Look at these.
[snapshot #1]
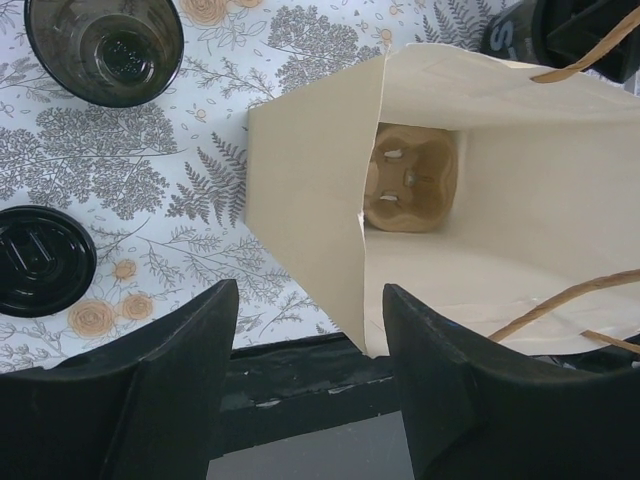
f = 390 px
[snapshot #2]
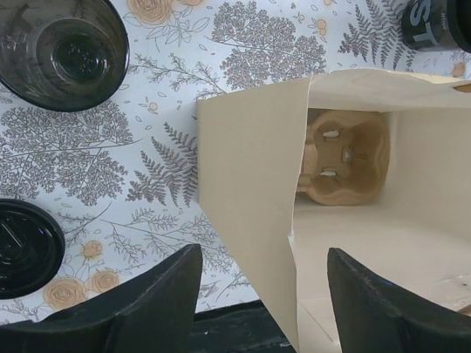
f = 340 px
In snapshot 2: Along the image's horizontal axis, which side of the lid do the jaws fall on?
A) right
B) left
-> A)
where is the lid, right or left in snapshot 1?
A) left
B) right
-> A)
